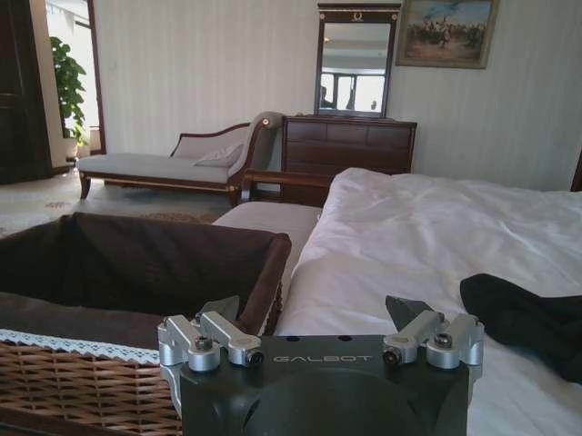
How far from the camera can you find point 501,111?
122.60 inches

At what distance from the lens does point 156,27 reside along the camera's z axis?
3.337 m

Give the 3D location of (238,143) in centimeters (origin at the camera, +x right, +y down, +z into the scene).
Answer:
(-45.3, -67.1, 303.4)

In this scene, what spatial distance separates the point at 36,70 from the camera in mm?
3603

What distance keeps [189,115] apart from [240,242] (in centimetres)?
321.8

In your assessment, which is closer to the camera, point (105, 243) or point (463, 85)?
point (105, 243)

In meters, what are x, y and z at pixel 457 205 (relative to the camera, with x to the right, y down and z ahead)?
(0.471, -0.047, 1.018)

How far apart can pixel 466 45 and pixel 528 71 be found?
0.561 m

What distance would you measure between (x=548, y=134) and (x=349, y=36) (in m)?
1.936

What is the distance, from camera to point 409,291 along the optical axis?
1.655ft

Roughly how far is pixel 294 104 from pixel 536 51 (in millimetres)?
2079

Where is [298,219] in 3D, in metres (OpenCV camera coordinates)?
(0.026, -0.012, 1.445)

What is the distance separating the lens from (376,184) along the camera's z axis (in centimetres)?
132.7

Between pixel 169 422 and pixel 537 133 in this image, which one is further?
pixel 537 133

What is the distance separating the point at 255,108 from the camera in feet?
11.178

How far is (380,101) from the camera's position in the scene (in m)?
3.221

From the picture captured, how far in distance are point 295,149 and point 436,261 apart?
250.4 centimetres

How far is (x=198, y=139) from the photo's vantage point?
3.408m

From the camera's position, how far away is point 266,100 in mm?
3375

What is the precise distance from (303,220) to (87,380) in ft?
3.662

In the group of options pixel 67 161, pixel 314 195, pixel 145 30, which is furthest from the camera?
pixel 67 161

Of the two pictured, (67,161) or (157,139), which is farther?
(67,161)

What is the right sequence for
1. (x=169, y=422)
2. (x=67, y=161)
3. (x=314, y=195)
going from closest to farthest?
(x=169, y=422), (x=314, y=195), (x=67, y=161)
